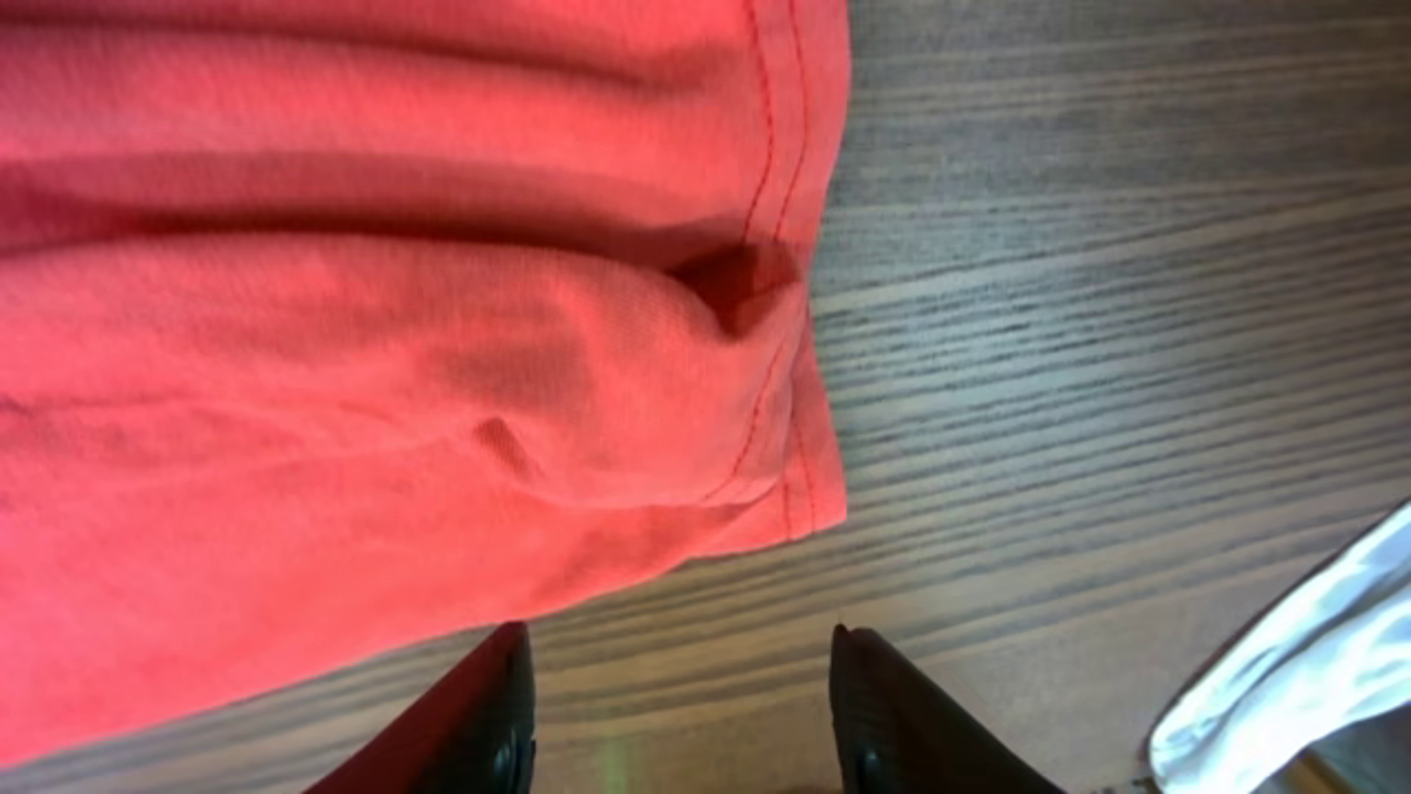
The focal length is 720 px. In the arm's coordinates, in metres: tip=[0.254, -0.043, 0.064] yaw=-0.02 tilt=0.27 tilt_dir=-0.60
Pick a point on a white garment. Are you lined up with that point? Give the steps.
White garment: pixel (1310, 673)
Where the gripper would land: (647, 465)
Offset right in the picture: about 0.257 m
Offset up in the picture: about -0.160 m
Picture right, in the arm's axes = (cos(yaw), sin(yaw)) = (cos(-0.02), sin(-0.02)) = (1.000, -0.020)
Picture up, in the arm's axes = (-sin(yaw), cos(yaw)) = (0.020, 1.000)
Move = offset right * picture right + offset up * picture up = 0.257 * (1.000, -0.020) + (-0.160) * (0.020, 1.000) = (0.254, -0.165) m
New position = tip + move = (0.254, -0.043) + (0.254, -0.165) = (0.508, -0.208) m
Distance to move = sqrt(0.254^2 + (-0.165)^2) = 0.303 m
Lined up (within 0.02 m)? 0.303 >= 0.02, so no
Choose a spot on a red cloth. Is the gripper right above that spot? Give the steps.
Red cloth: pixel (413, 387)
Where the gripper would land: (647, 465)
Offset right in the picture: about -0.036 m
Offset up in the picture: about 0.019 m
Picture right, in the arm's axes = (cos(yaw), sin(yaw)) = (cos(-0.02), sin(-0.02)) = (1.000, -0.020)
Picture up, in the arm's axes = (-sin(yaw), cos(yaw)) = (0.020, 1.000)
Move = offset right * picture right + offset up * picture up = -0.036 * (1.000, -0.020) + 0.019 * (0.020, 1.000) = (-0.036, 0.020) m
New position = tip + move = (0.254, -0.043) + (-0.036, 0.020) = (0.218, -0.023) m
Distance to move = sqrt((-0.036)^2 + 0.020^2) = 0.041 m
Lined up (within 0.02 m)? 0.041 >= 0.02, so no
